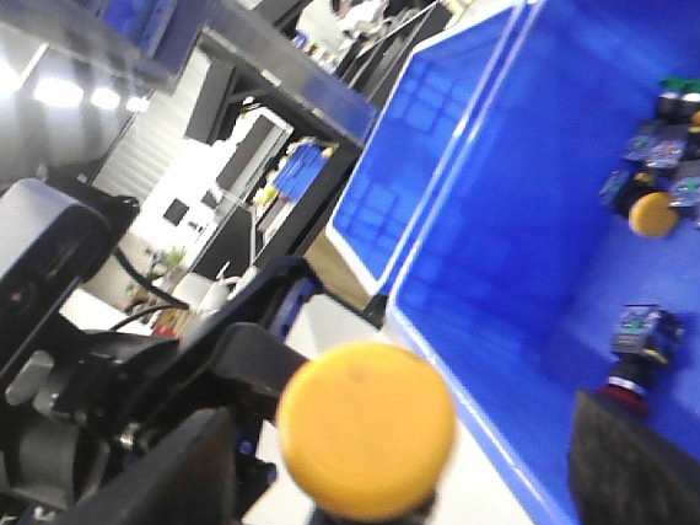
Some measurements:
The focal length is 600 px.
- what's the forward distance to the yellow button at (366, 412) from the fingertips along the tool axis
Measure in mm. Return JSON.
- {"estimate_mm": 6}
